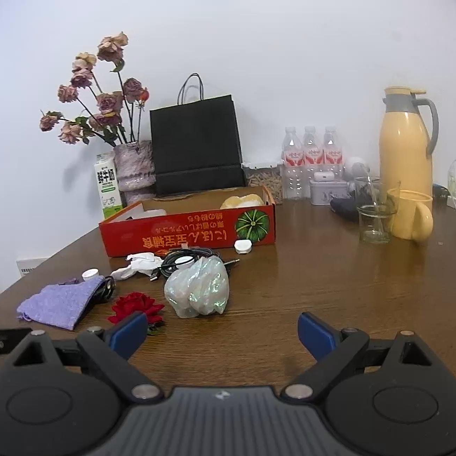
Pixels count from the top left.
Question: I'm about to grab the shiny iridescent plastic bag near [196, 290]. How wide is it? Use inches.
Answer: approximately 2.7 inches

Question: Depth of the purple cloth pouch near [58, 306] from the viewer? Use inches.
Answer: approximately 12.0 inches

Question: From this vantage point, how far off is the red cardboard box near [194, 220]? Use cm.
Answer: approximately 43.8 centimetres

